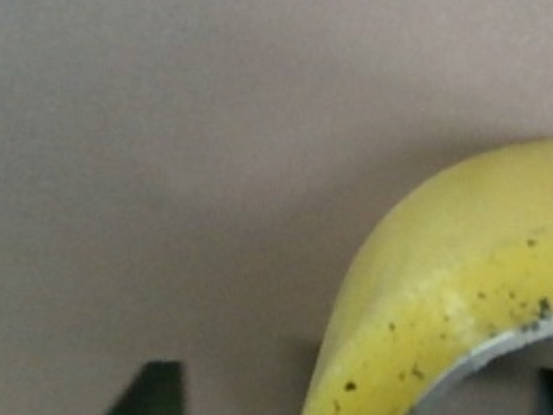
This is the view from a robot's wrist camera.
Input: In terms of distance from the camera, by what margin does the surface at x=262, y=267 exceed the surface at x=324, y=364 in m? Answer in a sentence.
Output: The depth of the surface at x=262, y=267 exceeds that of the surface at x=324, y=364 by 0.038 metres.
Input: Please report the distance between the lens and the surface at x=56, y=271. Use m. Answer in a sentence.
Output: The depth of the surface at x=56, y=271 is 0.191 metres.
Input: How far from the surface at x=375, y=337 is the surface at x=215, y=1 in m? Answer in a sentence.
Output: The distance of the surface at x=215, y=1 from the surface at x=375, y=337 is about 0.077 metres.
Input: Where along the depth axis is the surface at x=373, y=211, counting from the camera in m? Answer in a sentence.
Output: As far as I can tell, the surface at x=373, y=211 is 0.172 metres from the camera.
Input: Distance from camera: which is greater, the surface at x=358, y=154 or the surface at x=375, y=337? Answer in a sentence.
Output: When the surface at x=358, y=154 and the surface at x=375, y=337 are compared by camera distance, the farther is the surface at x=358, y=154.
Input: Let me know the depth of the surface at x=215, y=1. Use m. Answer in a sentence.
Output: From the lens, the surface at x=215, y=1 is about 0.165 metres away.
Input: Could you tell me how far apart the surface at x=358, y=154 and the surface at x=373, y=211 really are in m? Answer in a sentence.
Output: Between the surface at x=358, y=154 and the surface at x=373, y=211, the distance is 0.013 metres.
